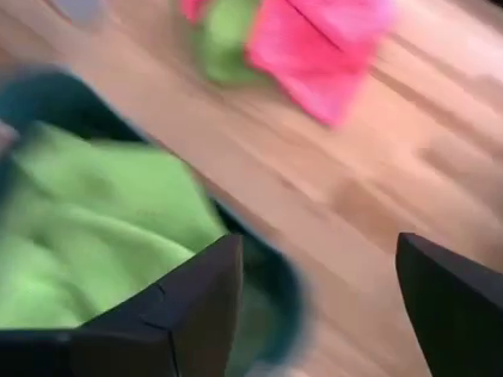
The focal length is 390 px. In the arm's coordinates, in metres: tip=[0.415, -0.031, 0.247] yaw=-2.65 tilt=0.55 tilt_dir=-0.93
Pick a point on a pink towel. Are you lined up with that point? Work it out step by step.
Pink towel: pixel (325, 14)
Where the gripper would land: (326, 253)
Error right in the image ≈ 0.003 m
Error up in the image ≈ 0.207 m
Image right, in the arm's axes = (cos(yaw), sin(yaw)) = (cos(-2.65), sin(-2.65)) = (-0.882, -0.472)
Image up, in the arm's axes = (-sin(yaw), cos(yaw)) = (0.472, -0.882)
Move = error right * image right + error up * image up = 0.003 * (-0.882, -0.472) + 0.207 * (0.472, -0.882) = (0.095, -0.184) m
Target = tip + move = (0.415, -0.031) + (0.095, -0.184) = (0.510, -0.215) m
Distance to move = sqrt(0.095^2 + (-0.184)^2) = 0.207 m
Lined up (within 0.02 m)? 0.207 >= 0.02, so no
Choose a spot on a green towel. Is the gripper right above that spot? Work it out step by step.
Green towel: pixel (105, 217)
Where the gripper would land: (326, 253)
Error right in the image ≈ -0.153 m
Error up in the image ≈ 0.023 m
Image right, in the arm's axes = (cos(yaw), sin(yaw)) = (cos(-2.65), sin(-2.65)) = (-0.882, -0.472)
Image up, in the arm's axes = (-sin(yaw), cos(yaw)) = (0.472, -0.882)
Move = error right * image right + error up * image up = -0.153 * (-0.882, -0.472) + 0.023 * (0.472, -0.882) = (0.146, 0.052) m
Target = tip + move = (0.415, -0.031) + (0.146, 0.052) = (0.561, 0.021) m
Distance to move = sqrt(0.146^2 + 0.052^2) = 0.155 m
Lined up (within 0.02 m)? 0.155 >= 0.02, so no
